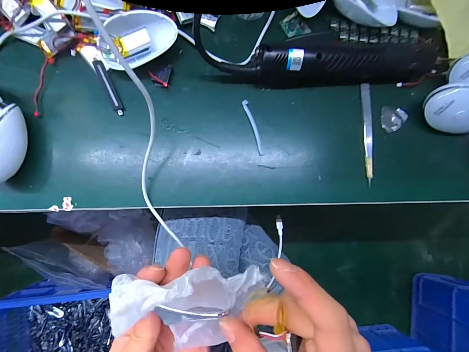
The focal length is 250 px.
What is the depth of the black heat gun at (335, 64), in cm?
28.0
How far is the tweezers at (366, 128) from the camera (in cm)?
29.4
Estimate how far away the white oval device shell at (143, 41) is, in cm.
26.8
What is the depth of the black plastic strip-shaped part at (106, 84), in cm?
27.4
